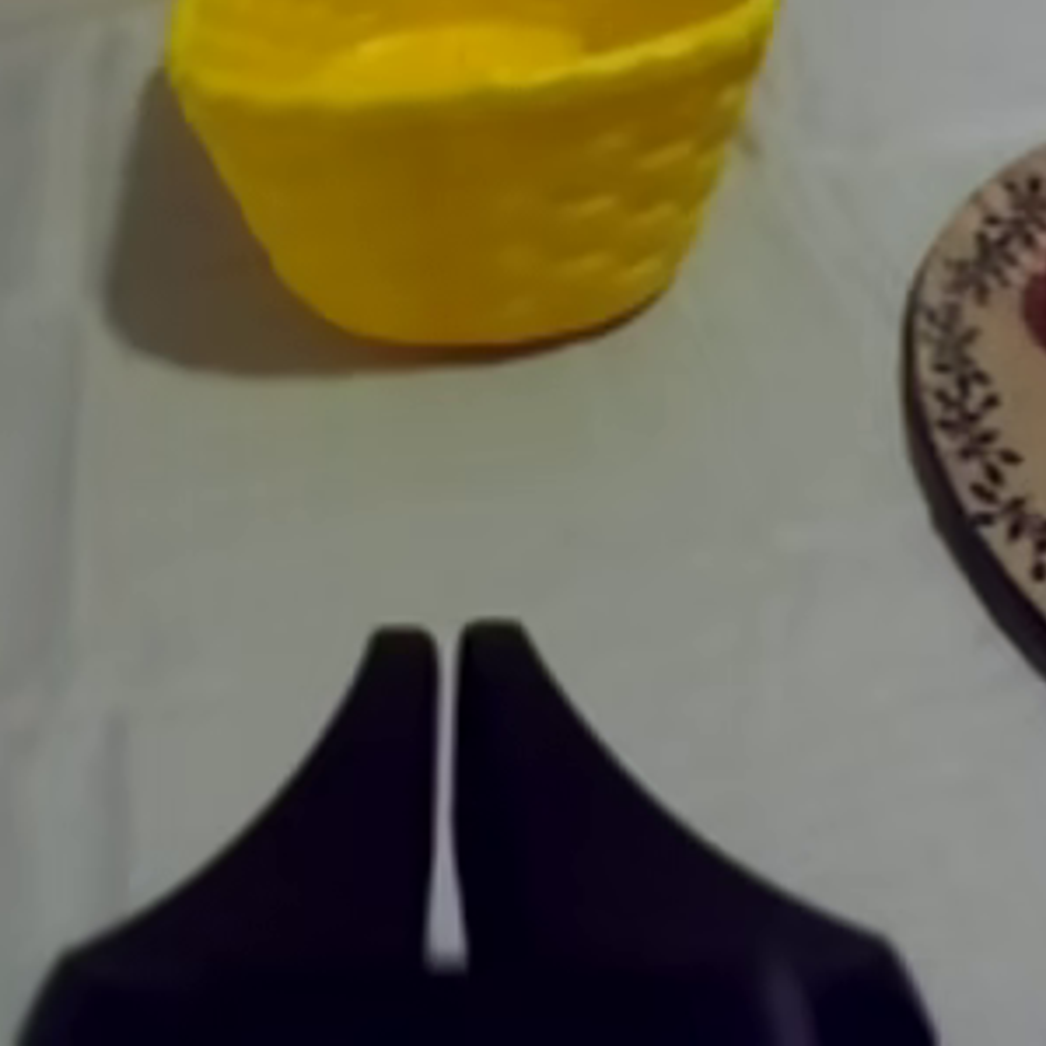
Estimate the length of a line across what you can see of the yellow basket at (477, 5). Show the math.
Actual size ≈ 17.5 cm
Edge pixels: (169, 68), (757, 68)
Size in pixels = 757 - 169 = 588 px
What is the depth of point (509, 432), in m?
0.428
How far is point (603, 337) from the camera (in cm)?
45.3
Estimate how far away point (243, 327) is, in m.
0.475
